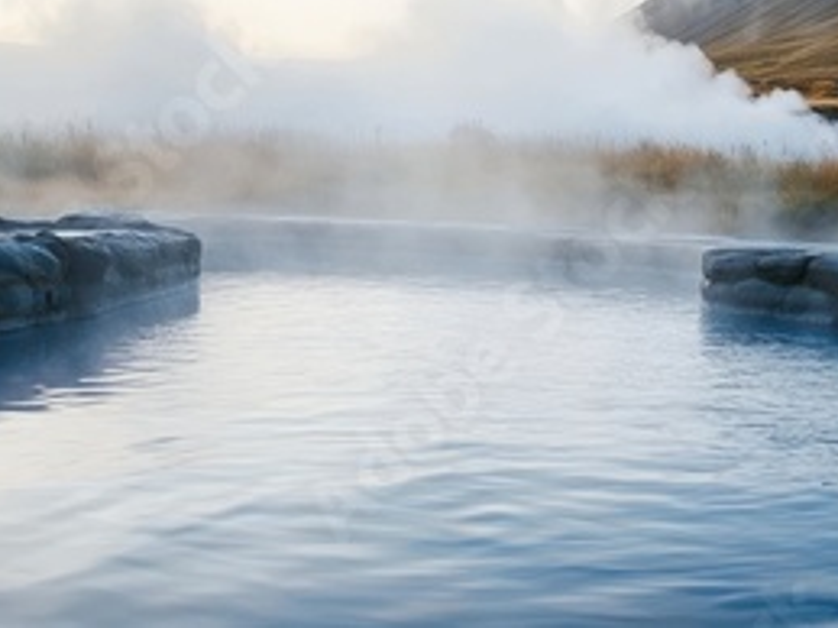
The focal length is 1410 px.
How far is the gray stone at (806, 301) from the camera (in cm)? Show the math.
Edge pixels: (782, 301), (837, 305)
Actual size ≈ 36.4 cm
Size in pixels = √((837 − 782)² + (305 − 301)²) = 55 px
Depth = focal length × actual size ÷ size in pixels = 1410 × 36.4 ÷ 55 = 933.2 cm
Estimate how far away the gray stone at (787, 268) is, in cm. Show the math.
Edge pixels: (754, 267), (807, 268)
Actual size ≈ 36.3 cm
Size in pixels = √((807 − 754)² + (268 − 267)²) = 53 px
Depth = focal length × actual size ÷ size in pixels = 1410 × 36.3 ÷ 53 = 965.7 cm
